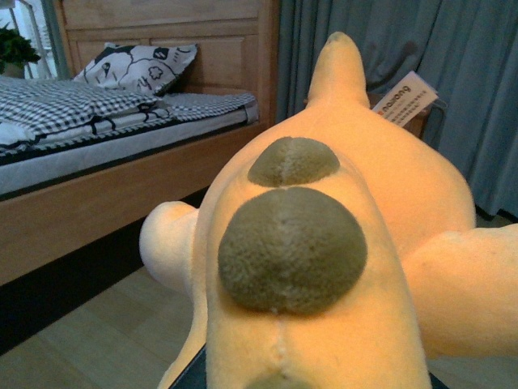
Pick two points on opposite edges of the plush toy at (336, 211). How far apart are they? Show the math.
True size ≈ 13.9 cm
Edge pixels: (153, 211), (473, 211)
Apparent size = 473 - 153 = 320 px
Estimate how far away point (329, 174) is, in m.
0.071
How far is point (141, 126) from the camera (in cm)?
92.4
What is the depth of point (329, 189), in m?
0.068
